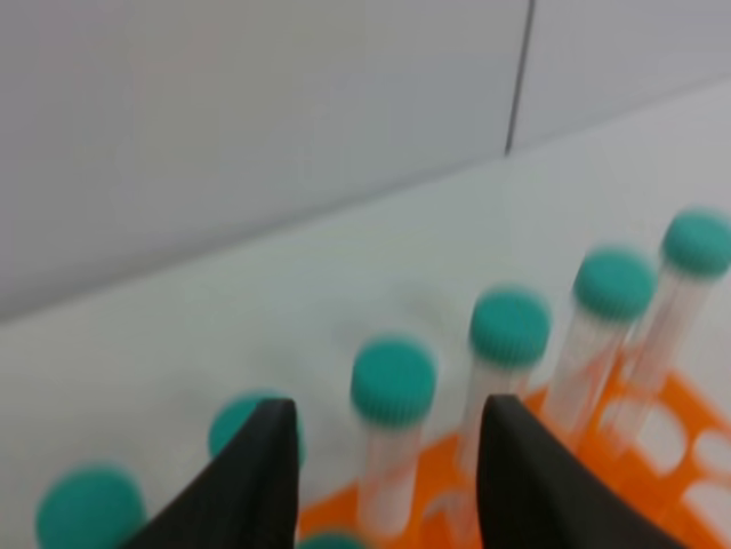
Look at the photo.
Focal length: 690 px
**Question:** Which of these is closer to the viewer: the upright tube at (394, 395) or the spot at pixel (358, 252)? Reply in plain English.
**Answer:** Looking at the upright tube at (394, 395) and the spot at pixel (358, 252), the camera sits closer to the upright tube at (394, 395).

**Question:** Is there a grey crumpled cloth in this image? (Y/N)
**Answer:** N.

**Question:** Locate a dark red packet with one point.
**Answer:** This photo doesn't show any dark red packet.

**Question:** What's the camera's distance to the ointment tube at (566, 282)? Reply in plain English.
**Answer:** I don't see the ointment tube anywhere in the frame.

